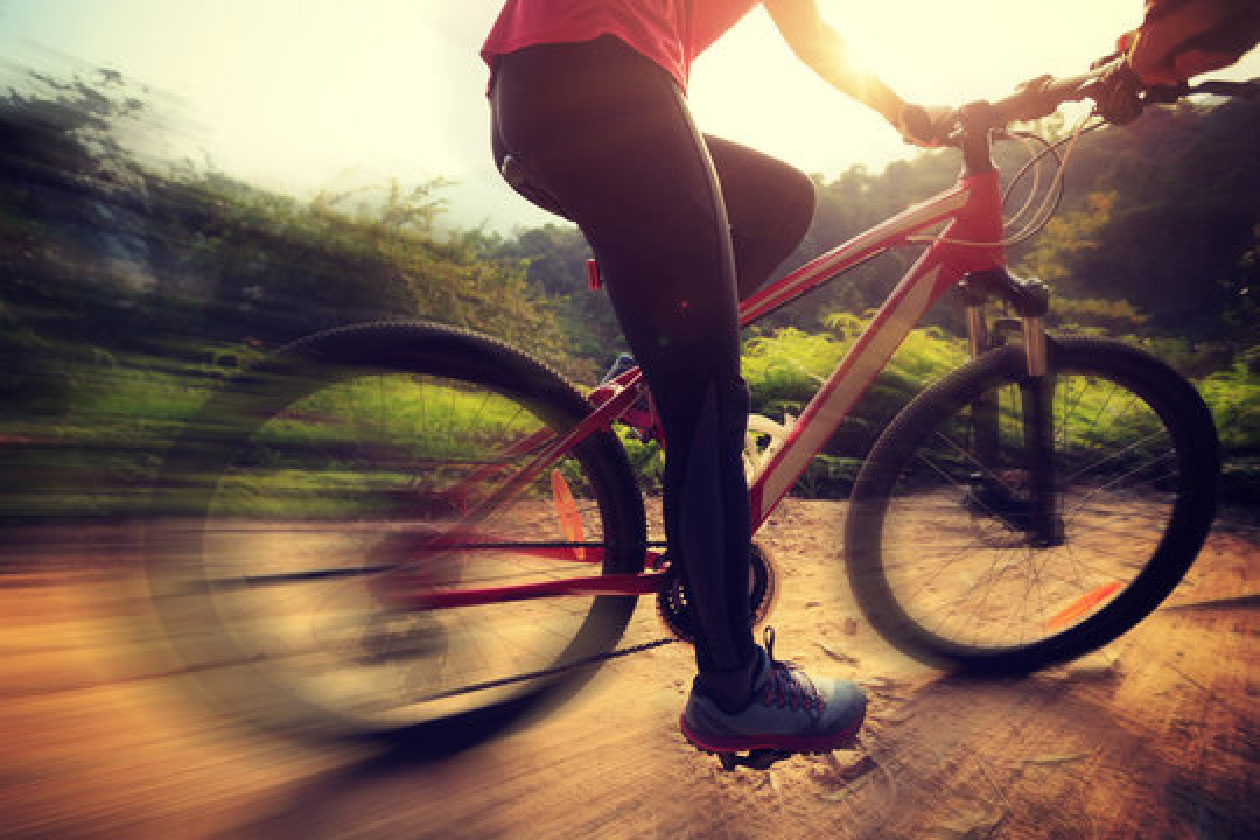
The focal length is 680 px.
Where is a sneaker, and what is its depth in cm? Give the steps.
Location: (778, 712)
Edge pixels: (680, 722), (864, 703)
Size in pixels = sqrt((864 - 680)^2 + (722 - 703)^2) = 185 px
Actual size ≈ 24.5 cm
Distance = focal length * actual size / size in pixels = 680 * 24.5 / 185 = 90.1 cm
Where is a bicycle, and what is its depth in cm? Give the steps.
Location: (533, 479)
Edge pixels: (159, 572), (1205, 414)
Size in pixels = sqrt((1205 - 159)^2 + (572 - 414)^2) = 1058 px
Actual size ≈ 160.3 cm
Distance = focal length * actual size / size in pixels = 680 * 160.3 / 1058 = 103.0 cm
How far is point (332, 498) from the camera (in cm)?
102.5
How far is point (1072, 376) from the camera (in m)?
1.142
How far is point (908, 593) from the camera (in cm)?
117.1
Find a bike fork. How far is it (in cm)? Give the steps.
Location: (1032, 409)
Edge pixels: (1002, 269), (1032, 544)
Size in pixels = sqrt((1032 - 1002)^2 + (544 - 269)^2) = 277 px
Actual size ≈ 47.0 cm
Distance = focal length * actual size / size in pixels = 680 * 47.0 / 277 = 115.4 cm
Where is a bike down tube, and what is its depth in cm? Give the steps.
Location: (890, 320)
Edge pixels: (754, 530), (983, 176)
Size in pixels = sqrt((983 - 754)^2 + (530 - 176)^2) = 422 px
Actual size ≈ 68.1 cm
Distance = focal length * actual size / size in pixels = 680 * 68.1 / 422 = 109.7 cm
